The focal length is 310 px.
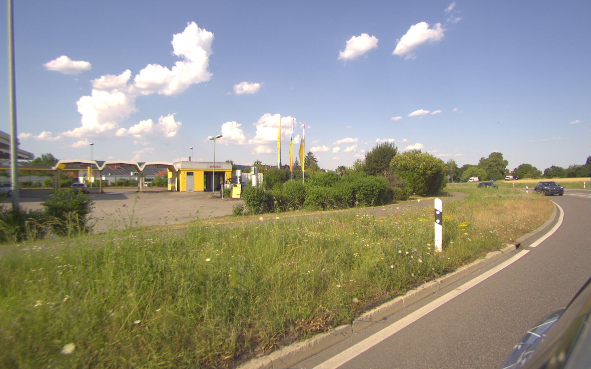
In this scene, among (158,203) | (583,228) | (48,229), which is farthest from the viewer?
(158,203)

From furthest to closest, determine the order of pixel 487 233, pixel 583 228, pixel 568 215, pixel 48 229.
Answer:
pixel 568 215
pixel 583 228
pixel 48 229
pixel 487 233

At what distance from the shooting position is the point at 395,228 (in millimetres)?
7082

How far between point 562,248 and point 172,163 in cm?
5058

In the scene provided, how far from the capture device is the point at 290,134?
38409 millimetres

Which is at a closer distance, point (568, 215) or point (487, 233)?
point (487, 233)

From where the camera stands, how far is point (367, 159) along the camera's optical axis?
68113mm

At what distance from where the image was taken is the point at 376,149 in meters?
61.2

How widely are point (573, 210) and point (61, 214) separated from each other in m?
22.2

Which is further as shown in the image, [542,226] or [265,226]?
[542,226]

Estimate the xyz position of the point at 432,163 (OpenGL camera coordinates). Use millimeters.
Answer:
(12352, 1520, -26797)

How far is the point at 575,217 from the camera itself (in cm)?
1262

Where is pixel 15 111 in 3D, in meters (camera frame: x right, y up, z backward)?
(-7.28, 1.76, -8.05)

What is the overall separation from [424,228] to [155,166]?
150 ft

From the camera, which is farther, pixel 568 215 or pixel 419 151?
pixel 419 151

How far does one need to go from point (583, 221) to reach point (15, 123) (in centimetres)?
1868

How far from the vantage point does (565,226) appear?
1022 centimetres

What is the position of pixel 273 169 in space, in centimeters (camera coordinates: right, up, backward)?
(-173, 112, -2998)

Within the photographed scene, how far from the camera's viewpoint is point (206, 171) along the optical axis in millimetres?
47278

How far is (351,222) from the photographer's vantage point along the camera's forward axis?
7.43 meters

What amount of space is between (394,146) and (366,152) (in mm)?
9545

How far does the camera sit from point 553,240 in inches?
304

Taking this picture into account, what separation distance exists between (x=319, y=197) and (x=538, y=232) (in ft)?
29.1
